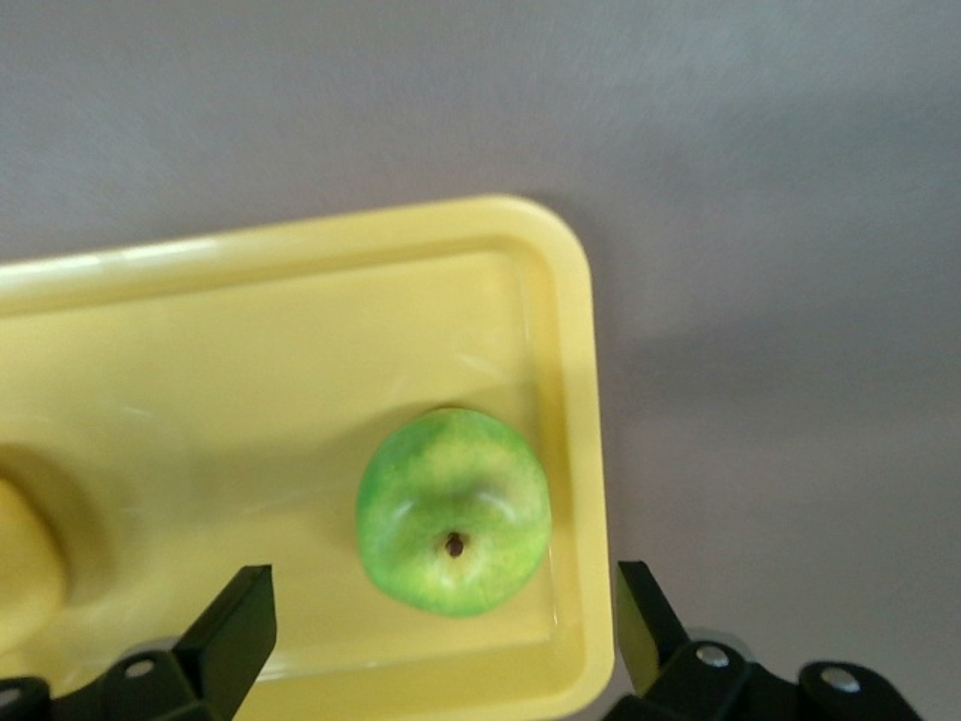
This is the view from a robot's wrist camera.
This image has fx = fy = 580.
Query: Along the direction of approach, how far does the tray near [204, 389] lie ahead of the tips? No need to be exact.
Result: approx. 94 millimeters
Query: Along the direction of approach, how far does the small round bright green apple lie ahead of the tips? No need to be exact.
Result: approx. 47 millimeters
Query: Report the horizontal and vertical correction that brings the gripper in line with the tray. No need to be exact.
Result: left 110 millimeters; up 37 millimeters
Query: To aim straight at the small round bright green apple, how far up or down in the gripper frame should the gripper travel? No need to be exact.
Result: up 5 millimeters
